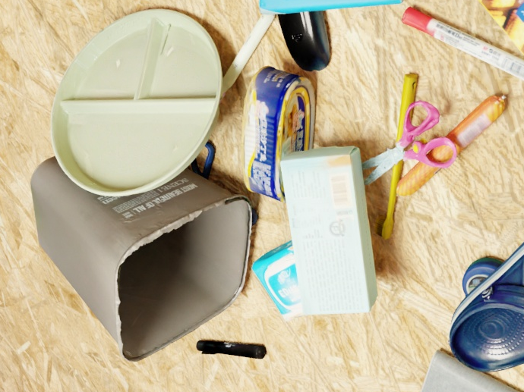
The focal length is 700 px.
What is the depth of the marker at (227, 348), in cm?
102.4
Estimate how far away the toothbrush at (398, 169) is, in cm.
72.3
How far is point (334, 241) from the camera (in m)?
0.709
